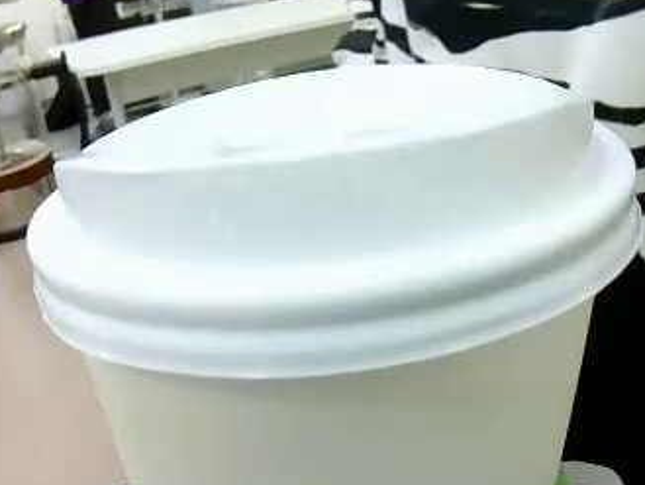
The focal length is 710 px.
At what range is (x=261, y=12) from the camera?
1.857 meters

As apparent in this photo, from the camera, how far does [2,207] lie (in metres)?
0.546

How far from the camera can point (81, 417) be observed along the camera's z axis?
1.080 feet

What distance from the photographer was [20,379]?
0.365m
